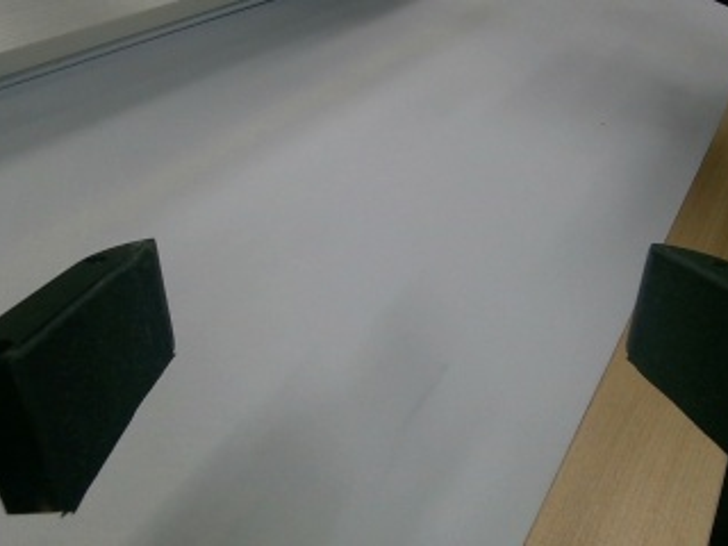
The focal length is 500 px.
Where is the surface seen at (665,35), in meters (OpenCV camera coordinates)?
(0.235, -0.186, 0.381)

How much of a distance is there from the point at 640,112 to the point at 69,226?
312 millimetres

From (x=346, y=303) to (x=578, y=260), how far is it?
0.105m

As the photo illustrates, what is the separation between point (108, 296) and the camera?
0.246 ft

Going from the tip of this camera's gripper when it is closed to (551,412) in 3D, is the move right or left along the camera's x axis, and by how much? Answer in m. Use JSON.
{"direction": "right", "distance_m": 0.051}

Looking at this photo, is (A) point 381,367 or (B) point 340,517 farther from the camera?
(A) point 381,367

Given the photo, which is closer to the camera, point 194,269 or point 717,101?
point 194,269

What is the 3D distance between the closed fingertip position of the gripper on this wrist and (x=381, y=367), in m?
0.055

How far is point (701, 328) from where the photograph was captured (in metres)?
0.076

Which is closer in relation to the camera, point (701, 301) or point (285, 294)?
point (701, 301)

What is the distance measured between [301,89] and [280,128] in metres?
0.034

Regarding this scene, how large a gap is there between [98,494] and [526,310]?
14.8cm

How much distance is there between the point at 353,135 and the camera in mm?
230

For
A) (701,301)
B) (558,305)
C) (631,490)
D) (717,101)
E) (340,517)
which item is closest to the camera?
(701,301)

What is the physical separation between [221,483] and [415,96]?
0.208 meters

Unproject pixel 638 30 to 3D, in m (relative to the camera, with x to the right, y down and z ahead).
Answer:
(0.211, -0.186, 0.376)

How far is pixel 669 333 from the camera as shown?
8.2cm

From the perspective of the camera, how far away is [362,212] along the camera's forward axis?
0.201 m

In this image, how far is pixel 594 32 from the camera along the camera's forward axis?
357 millimetres

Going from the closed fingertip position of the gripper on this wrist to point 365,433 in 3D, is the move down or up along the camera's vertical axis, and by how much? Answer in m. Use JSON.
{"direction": "down", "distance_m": 0.045}

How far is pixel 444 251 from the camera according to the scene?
0.196 m

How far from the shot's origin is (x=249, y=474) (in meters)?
0.131

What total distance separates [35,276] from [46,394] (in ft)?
0.366

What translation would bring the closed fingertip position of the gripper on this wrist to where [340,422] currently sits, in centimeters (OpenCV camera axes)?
(-1.7, 4.2, 3.4)

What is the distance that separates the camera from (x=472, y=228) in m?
0.207

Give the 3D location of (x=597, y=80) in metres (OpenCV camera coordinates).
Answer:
(0.149, -0.123, 0.313)

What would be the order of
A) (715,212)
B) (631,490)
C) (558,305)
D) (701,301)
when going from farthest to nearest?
(715,212), (558,305), (631,490), (701,301)
